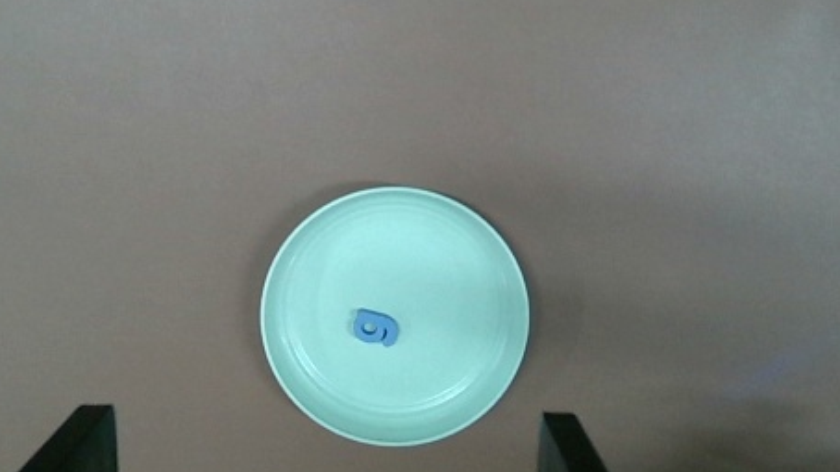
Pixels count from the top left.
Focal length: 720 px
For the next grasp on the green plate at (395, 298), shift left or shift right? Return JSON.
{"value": "right"}
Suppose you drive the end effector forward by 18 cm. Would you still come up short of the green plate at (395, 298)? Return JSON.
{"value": true}
